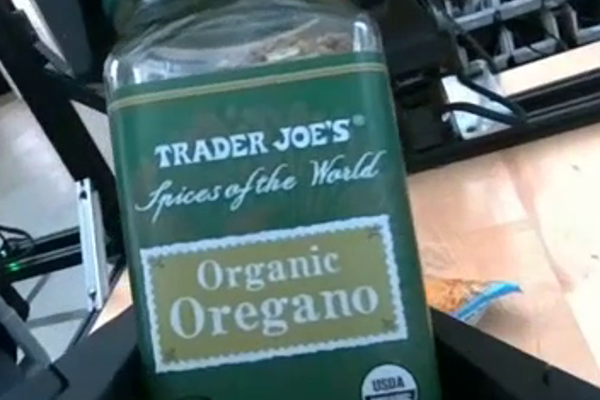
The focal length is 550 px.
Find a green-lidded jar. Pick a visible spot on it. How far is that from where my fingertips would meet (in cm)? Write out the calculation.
Where the fingertips would meet: at (278, 320), depth: about 10.9 cm
Green-lidded jar: at (287, 339), depth: about 7.3 cm
Ahead = object depth - fingertip depth = 7.3 - 10.9 = -3.6 cm
Right of the fingertips: about -0.2 cm
Down from the fingertips: about -0.3 cm
Straight-line distance = sqrt(ahead^2 + right^2 + down^2) = sqrt((-3.6)^2 + (-0.2)^2 + (-0.3)^2) = 3.6 cm
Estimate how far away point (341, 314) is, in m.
0.073
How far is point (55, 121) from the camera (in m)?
0.605
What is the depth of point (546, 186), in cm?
44.9
